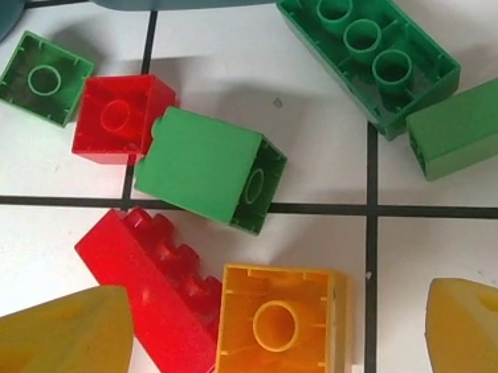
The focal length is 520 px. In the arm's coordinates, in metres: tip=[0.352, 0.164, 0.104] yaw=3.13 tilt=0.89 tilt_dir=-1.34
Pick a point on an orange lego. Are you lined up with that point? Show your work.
Orange lego: at (286, 318)
Where the gripper would land if lowered vertically: (335, 318)
Gap right in the picture ≈ -0.014 m
Gap up in the picture ≈ 0.001 m
Picture right, in the arm's axes = (cos(yaw), sin(yaw)) = (cos(3.13), sin(3.13)) = (-1.000, 0.012)
Picture up, in the arm's axes = (-sin(yaw), cos(yaw)) = (-0.012, -1.000)
Move = gap right × picture right + gap up × picture up = -0.014 × (-1.000, 0.012) + 0.001 × (-0.012, -1.000) = (0.014, -0.001) m
Target = tip + move = (0.352, 0.164) + (0.014, -0.001) = (0.366, 0.163) m
Length of the move = √(0.014² + (-0.001)²) = 0.014 m
Lined up (within 0.02 m)? 0.014 < 0.02, so yes
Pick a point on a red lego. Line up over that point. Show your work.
Red lego: at (127, 250)
Where the gripper would land if lowered vertically: (335, 318)
Gap right in the picture ≈ -0.068 m
Gap up in the picture ≈ 0.023 m
Picture right, in the arm's axes = (cos(yaw), sin(yaw)) = (cos(3.13), sin(3.13)) = (-1.000, 0.012)
Picture up, in the arm's axes = (-sin(yaw), cos(yaw)) = (-0.012, -1.000)
Move = gap right × picture right + gap up × picture up = -0.068 × (-1.000, 0.012) + 0.023 × (-0.012, -1.000) = (0.068, -0.024) m
Target = tip + move = (0.352, 0.164) + (0.068, -0.024) = (0.420, 0.140) m
Length of the move = √(0.068² + (-0.024)²) = 0.072 m
Lined up to begin with (within 0.02 m)? 0.072 ≥ 0.02, so no
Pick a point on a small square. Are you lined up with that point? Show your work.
Small square: at (43, 80)
Where the gripper would land if lowered vertically: (335, 318)
Gap right in the picture ≈ -0.123 m
Gap up in the picture ≈ 0.100 m
Picture right, in the arm's axes = (cos(yaw), sin(yaw)) = (cos(3.13), sin(3.13)) = (-1.000, 0.012)
Picture up, in the arm's axes = (-sin(yaw), cos(yaw)) = (-0.012, -1.000)
Move = gap right × picture right + gap up × picture up = -0.123 × (-1.000, 0.012) + 0.100 × (-0.012, -1.000) = (0.122, -0.101) m
Target = tip + move = (0.352, 0.164) + (0.122, -0.101) = (0.474, 0.063) m
Length of the move = √(0.122² + (-0.101)²) = 0.158 m
Lined up (within 0.02 m)? 0.158 ≥ 0.02, so no
